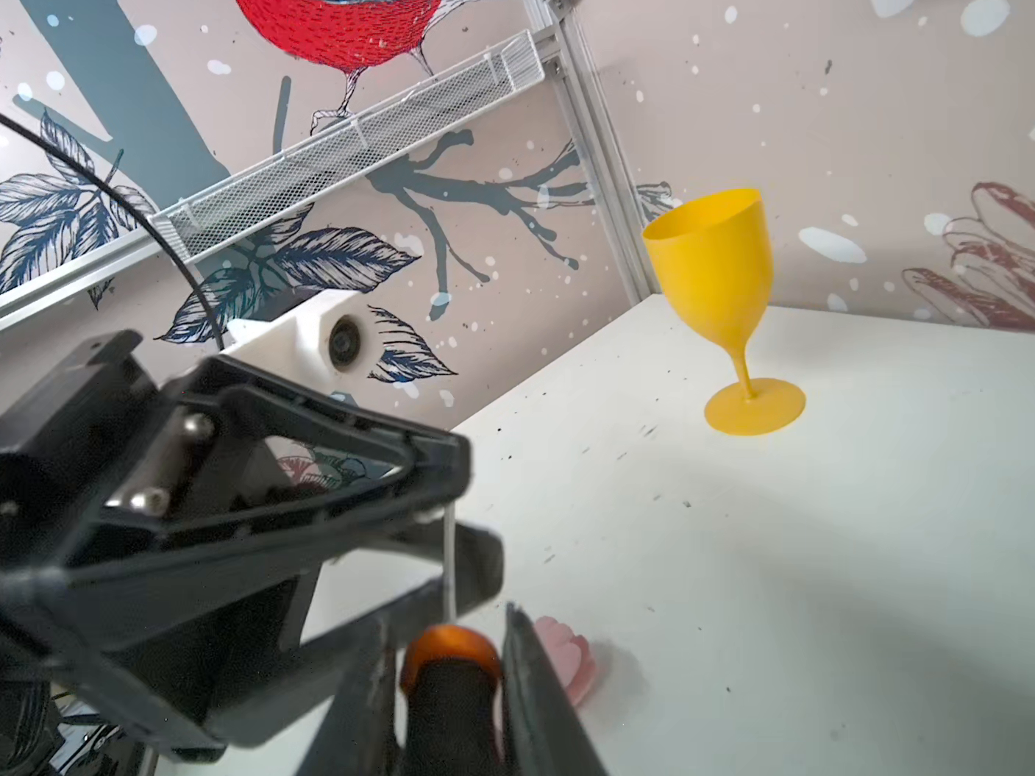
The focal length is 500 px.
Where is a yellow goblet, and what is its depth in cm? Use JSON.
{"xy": [710, 247], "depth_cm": 34.1}
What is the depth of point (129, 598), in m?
0.09
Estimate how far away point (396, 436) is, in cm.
11.7
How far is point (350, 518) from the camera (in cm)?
10.0
